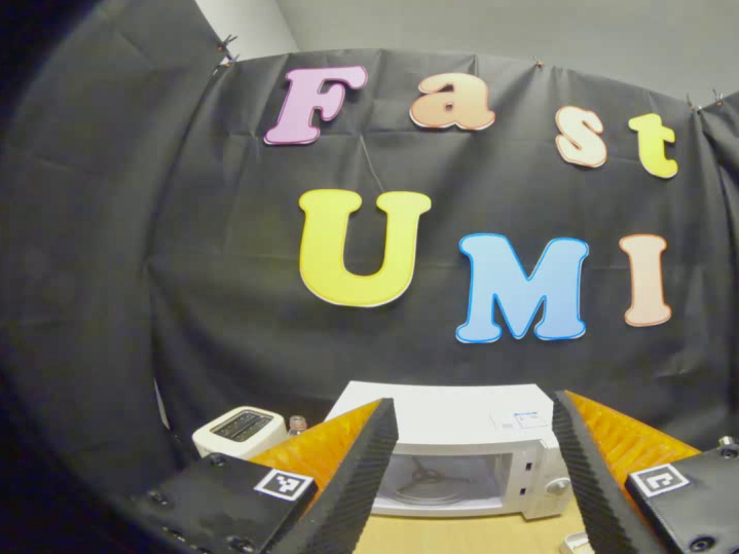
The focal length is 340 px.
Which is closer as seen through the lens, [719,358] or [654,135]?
[719,358]

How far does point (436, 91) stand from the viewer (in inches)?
33.47

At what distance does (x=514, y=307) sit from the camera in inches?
30.62

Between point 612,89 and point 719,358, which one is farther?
point 612,89

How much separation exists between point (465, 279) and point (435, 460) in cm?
52.5

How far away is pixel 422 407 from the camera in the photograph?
0.566 meters

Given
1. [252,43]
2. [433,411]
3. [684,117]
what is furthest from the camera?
[252,43]

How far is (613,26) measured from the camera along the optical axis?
1079mm

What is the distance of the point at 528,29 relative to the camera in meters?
1.428

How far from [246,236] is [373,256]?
36.7 cm

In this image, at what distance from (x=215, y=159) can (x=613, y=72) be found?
2629 millimetres

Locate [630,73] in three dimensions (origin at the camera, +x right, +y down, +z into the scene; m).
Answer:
(1.776, -1.735, 1.381)

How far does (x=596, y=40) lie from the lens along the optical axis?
4.155ft

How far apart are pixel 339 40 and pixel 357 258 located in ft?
7.691

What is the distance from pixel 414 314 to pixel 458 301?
117 millimetres

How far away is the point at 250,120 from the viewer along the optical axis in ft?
3.035

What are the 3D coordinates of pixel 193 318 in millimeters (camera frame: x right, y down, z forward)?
(-523, 139, 853)

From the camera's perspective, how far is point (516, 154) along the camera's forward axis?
2.615 ft

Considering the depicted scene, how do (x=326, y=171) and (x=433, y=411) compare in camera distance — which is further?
(x=326, y=171)

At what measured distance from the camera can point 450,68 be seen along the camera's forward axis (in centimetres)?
85.2

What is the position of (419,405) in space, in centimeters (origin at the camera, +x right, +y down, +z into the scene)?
(7.9, 27.6, 57.6)

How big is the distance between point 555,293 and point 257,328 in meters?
0.798

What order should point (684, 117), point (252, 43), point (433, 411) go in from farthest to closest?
point (252, 43)
point (684, 117)
point (433, 411)
